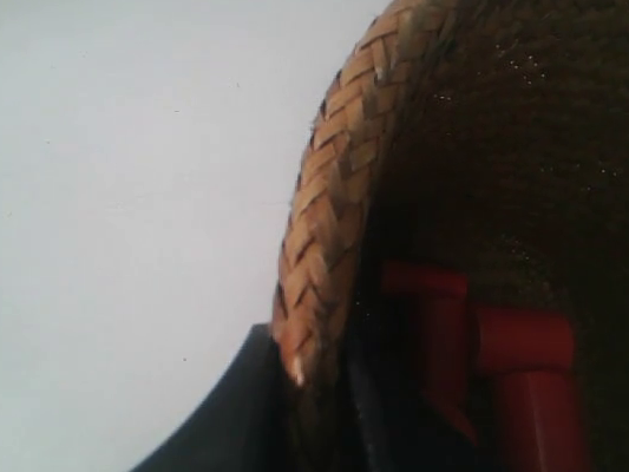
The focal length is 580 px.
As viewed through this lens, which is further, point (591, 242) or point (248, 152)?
point (248, 152)

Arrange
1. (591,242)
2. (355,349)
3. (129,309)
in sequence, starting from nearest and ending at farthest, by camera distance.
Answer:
1. (355,349)
2. (591,242)
3. (129,309)

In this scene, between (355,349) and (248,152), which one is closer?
(355,349)

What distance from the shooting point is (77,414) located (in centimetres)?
31.2

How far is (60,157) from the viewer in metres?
0.384

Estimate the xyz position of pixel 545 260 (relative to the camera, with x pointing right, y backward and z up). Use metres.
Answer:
(0.104, -0.265, -0.011)

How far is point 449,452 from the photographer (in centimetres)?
7.5

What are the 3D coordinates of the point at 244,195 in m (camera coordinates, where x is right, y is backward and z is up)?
(-0.048, -0.395, 0.028)

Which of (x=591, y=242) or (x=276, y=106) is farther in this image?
(x=276, y=106)

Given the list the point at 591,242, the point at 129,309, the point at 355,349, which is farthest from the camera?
the point at 129,309

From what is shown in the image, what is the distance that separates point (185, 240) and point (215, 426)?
29.9 centimetres

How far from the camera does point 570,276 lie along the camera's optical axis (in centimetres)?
26.0

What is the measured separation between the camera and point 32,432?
11.98 inches

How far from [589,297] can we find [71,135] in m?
0.330

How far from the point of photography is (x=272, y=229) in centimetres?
38.6

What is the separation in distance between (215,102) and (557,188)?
266 millimetres

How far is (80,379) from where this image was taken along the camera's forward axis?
32.0cm

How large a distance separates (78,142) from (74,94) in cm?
4.3

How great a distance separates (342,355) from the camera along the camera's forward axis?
0.103 m

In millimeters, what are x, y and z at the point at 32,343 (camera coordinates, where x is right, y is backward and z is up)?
(-157, -325, -60)

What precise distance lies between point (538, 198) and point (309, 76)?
25.4cm

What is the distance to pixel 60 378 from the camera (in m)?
0.319

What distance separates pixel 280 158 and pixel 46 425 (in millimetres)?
220
